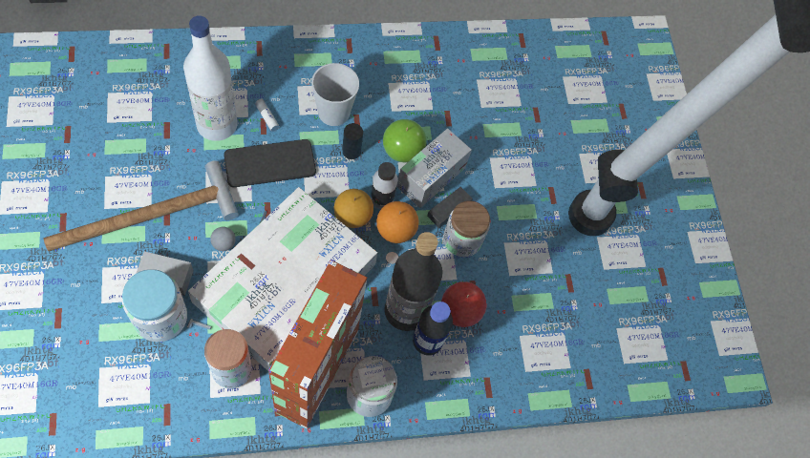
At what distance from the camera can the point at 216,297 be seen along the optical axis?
1.45 meters

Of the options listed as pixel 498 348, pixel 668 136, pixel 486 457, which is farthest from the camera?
pixel 486 457

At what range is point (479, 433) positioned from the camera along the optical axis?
226.5 cm

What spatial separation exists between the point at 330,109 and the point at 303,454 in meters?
0.99

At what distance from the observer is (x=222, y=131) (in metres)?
1.61

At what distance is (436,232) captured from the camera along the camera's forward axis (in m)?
1.61

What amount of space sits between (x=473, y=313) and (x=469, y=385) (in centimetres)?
12.5

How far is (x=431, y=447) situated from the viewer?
2239mm

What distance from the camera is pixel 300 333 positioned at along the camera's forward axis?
1231mm

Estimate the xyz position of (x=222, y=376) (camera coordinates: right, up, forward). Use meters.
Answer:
(-0.286, -0.230, 1.379)

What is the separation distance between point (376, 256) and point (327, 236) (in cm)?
9.3

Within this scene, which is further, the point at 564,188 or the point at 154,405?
the point at 564,188

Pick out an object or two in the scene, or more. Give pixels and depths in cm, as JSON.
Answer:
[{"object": "box", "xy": [317, 343], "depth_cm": 122.7}]

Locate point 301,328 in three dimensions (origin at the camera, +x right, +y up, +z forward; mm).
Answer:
(-145, -139, 1234)

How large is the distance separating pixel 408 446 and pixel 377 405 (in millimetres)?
901

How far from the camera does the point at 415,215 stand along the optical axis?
155.2cm

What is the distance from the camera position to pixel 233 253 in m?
1.49

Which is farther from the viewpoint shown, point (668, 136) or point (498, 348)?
point (498, 348)
